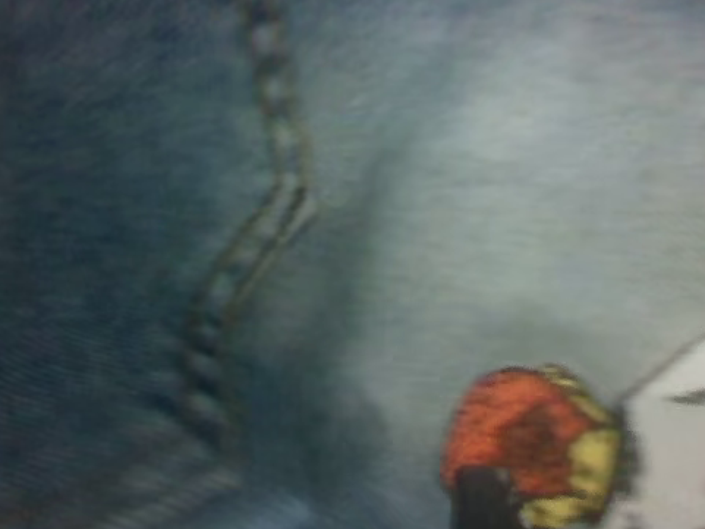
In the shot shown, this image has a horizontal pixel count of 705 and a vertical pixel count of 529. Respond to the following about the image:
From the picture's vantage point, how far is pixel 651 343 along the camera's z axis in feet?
0.476

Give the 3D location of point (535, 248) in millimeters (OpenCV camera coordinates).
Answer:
(31, -3, 154)

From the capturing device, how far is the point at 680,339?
0.468ft

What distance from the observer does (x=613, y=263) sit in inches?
5.78

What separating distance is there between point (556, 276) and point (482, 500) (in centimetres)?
5.5

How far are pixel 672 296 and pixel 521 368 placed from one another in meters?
0.029

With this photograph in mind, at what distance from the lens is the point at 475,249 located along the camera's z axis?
0.161 meters

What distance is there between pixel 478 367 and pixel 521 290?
0.017 meters

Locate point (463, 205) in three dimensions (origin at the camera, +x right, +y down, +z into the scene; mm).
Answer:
(20, -11, 161)

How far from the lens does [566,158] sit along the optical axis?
0.149 meters

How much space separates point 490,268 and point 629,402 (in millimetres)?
33

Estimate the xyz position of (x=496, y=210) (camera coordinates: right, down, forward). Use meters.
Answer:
(0.025, -0.010, 0.157)

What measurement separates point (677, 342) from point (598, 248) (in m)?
0.019

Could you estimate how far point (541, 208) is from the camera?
15.3cm

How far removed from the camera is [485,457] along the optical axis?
0.160 m

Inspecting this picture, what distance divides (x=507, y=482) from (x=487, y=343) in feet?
0.157

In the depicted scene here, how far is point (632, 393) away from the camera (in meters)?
0.148

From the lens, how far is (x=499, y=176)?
156mm
